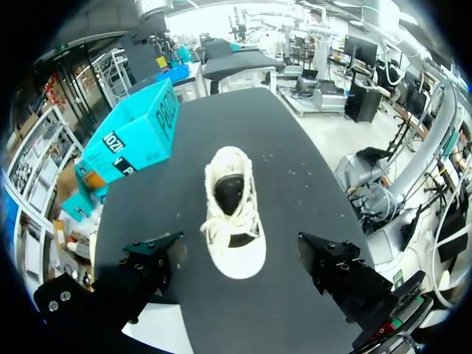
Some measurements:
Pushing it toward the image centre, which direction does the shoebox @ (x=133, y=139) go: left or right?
right
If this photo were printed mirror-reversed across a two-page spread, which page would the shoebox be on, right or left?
right
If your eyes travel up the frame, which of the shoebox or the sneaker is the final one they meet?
the shoebox
